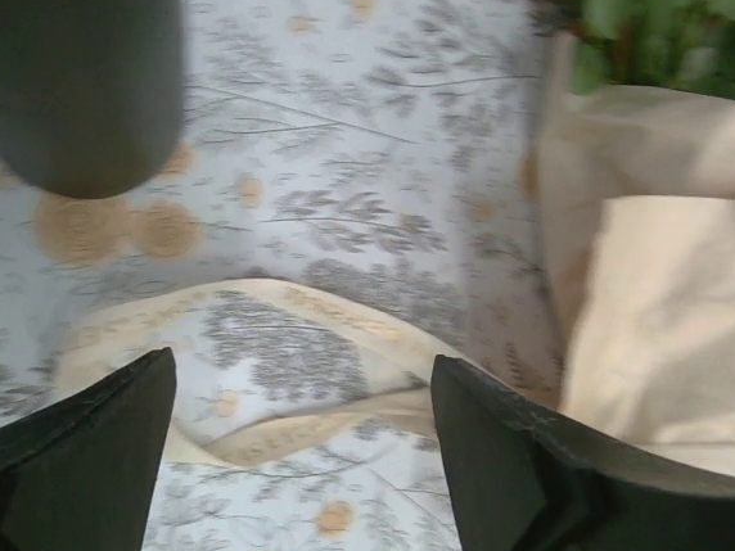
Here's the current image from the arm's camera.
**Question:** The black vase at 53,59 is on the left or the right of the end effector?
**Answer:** left

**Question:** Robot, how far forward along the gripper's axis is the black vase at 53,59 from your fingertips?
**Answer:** 5.5 centimetres

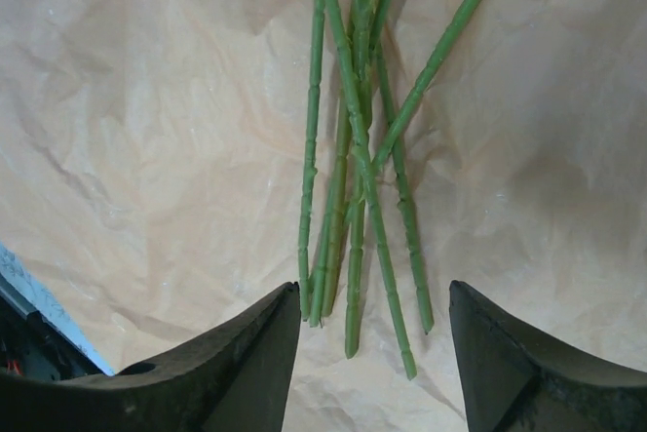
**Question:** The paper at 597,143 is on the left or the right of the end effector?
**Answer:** right

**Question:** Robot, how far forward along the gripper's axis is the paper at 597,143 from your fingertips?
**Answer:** 2.9 centimetres

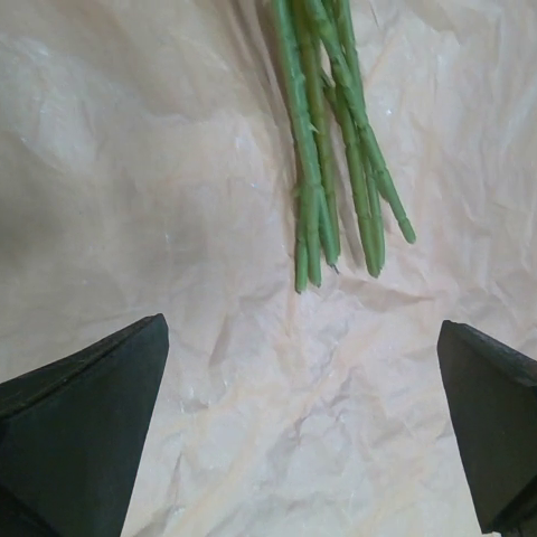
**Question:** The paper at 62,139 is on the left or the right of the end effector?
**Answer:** left

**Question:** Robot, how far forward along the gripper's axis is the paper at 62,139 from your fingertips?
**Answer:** 4.2 centimetres

